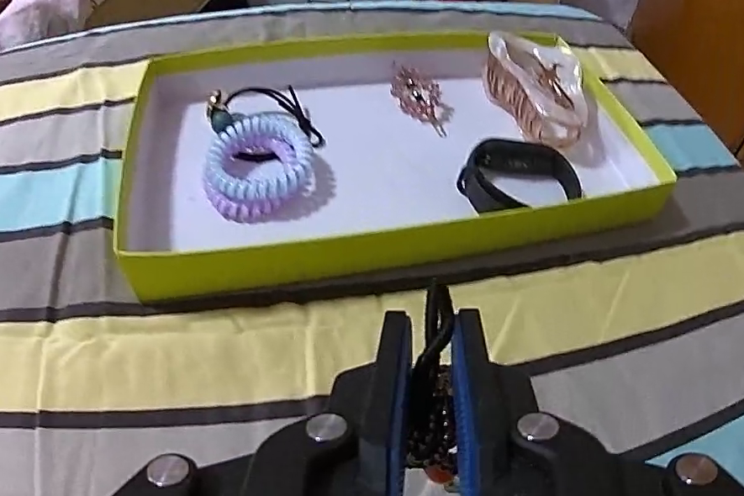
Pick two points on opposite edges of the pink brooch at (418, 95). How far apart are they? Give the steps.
Physical size ~ 4.5 cm
Edges: (391, 78), (448, 115)
Size in the image = sqrt((448 - 391)**2 + (115 - 78)**2) = 68 px
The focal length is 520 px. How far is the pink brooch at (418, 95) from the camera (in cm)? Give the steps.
Distance = focal length * physical size / size in the image = 520 * 4.5 / 68 = 34.4 cm
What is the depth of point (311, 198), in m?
0.255
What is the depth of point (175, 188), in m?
0.245
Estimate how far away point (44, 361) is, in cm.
16.9
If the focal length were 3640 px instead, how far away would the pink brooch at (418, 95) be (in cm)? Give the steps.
Distance = focal length * physical size / size in the image = 3640 * 4.5 / 68 = 240.9 cm
